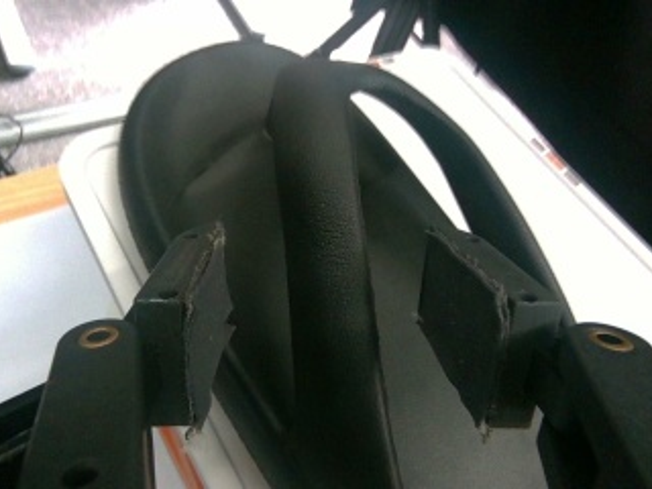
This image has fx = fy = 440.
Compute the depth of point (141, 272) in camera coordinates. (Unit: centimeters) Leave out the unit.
15.2
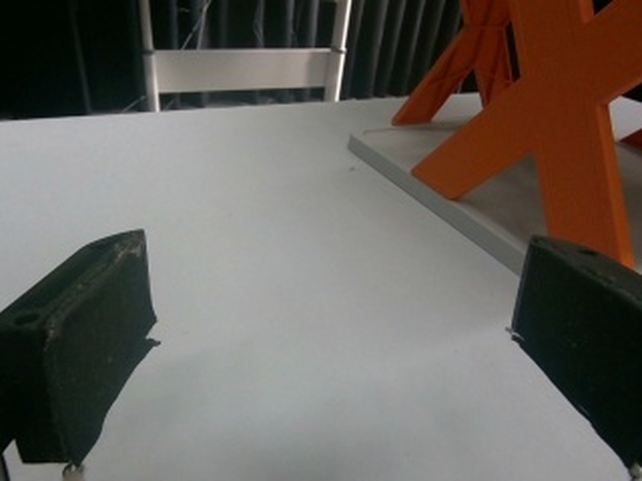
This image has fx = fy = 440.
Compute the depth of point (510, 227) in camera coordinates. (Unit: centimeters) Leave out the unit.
24.5
